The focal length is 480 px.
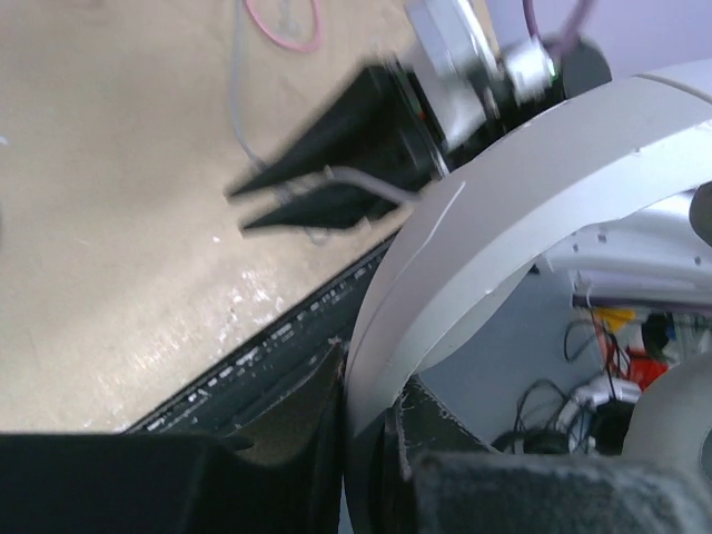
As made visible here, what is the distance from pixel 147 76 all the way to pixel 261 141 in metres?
0.110

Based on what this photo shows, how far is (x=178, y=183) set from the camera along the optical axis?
0.432 metres

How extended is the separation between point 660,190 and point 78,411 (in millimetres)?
430

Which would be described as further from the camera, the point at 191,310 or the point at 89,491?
the point at 191,310

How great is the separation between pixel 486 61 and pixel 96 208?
32.2 cm

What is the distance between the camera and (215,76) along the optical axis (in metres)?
0.449

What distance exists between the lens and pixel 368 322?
99mm

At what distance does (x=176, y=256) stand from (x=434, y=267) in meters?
0.384

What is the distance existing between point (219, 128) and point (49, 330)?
0.217m

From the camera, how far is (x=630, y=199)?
0.076 meters

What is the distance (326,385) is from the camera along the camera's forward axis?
0.105 metres

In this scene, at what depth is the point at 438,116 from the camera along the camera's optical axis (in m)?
0.259

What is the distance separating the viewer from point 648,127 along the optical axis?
0.072 metres

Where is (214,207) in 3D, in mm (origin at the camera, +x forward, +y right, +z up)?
(451, -128, 54)

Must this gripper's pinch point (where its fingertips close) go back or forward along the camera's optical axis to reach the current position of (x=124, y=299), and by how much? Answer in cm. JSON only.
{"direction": "forward", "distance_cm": 25.9}

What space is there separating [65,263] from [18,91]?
0.125 metres

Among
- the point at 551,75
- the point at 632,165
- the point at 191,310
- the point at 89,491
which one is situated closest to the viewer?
the point at 89,491

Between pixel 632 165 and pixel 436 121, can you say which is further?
pixel 436 121

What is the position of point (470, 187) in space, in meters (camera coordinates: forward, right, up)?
(0.094, 0.023, 0.016)

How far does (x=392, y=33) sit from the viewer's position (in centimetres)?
57.8

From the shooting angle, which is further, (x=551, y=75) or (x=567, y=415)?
(x=567, y=415)

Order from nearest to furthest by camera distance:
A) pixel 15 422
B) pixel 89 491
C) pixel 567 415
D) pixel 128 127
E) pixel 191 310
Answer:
pixel 89 491
pixel 15 422
pixel 128 127
pixel 191 310
pixel 567 415

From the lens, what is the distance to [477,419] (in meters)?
0.682

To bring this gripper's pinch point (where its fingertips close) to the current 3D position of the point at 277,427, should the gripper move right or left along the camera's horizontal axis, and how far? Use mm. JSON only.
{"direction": "left", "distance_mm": 20}

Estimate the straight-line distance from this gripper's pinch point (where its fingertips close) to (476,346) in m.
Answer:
0.562

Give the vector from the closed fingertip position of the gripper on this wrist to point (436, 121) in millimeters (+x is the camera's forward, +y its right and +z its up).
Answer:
(113, 38, 106)

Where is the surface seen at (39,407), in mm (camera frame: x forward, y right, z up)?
(374, -233, -104)
